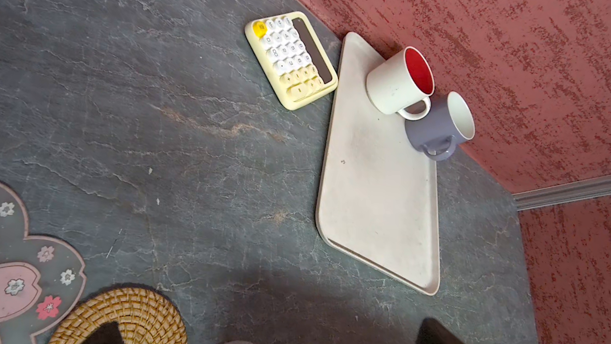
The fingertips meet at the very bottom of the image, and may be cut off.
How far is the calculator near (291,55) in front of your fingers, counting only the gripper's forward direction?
38.7 cm
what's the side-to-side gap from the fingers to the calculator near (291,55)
right 3.7 cm
